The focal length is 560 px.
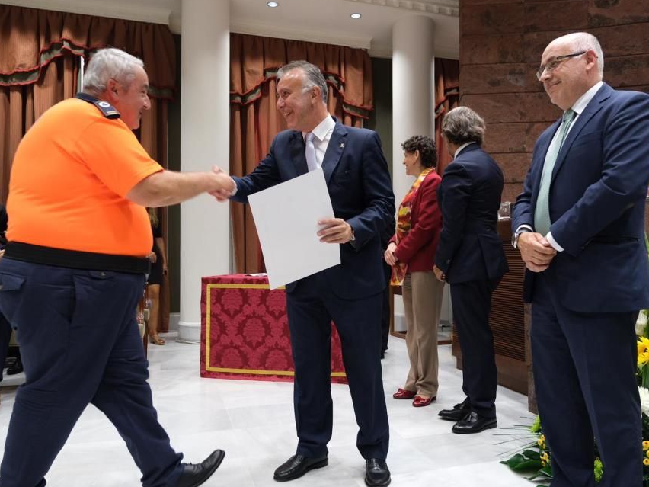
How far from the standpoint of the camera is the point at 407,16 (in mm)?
5959

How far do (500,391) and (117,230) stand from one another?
8.05 ft

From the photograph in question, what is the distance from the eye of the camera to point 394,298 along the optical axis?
588 centimetres

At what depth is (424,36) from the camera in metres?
5.97

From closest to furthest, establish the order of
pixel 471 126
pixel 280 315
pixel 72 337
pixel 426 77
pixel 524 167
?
pixel 72 337 < pixel 471 126 < pixel 280 315 < pixel 524 167 < pixel 426 77

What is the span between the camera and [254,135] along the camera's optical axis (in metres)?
6.01

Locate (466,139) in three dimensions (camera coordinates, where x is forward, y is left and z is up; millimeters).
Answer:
(2617, -671, 493)

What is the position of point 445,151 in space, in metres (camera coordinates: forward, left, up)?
(6.64, -1.45, 1.10)

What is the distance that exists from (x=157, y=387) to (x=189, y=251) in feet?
6.43

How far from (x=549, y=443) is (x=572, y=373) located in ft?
0.71

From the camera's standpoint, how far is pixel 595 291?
1.35 metres

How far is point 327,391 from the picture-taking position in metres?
2.05

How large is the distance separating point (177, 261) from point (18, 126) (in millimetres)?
1956

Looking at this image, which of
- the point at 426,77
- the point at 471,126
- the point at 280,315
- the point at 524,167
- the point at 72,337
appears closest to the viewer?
the point at 72,337

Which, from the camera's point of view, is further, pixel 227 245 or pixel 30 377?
pixel 227 245

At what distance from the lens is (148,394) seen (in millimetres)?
1704

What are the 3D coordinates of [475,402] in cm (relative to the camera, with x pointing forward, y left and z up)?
(252, -69, -72)

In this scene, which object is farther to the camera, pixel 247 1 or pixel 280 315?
pixel 247 1

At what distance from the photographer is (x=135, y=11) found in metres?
5.68

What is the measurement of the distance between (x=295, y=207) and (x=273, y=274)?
227mm

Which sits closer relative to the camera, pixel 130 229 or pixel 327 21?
pixel 130 229

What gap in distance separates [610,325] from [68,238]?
54.4 inches

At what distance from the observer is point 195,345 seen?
5.01 meters
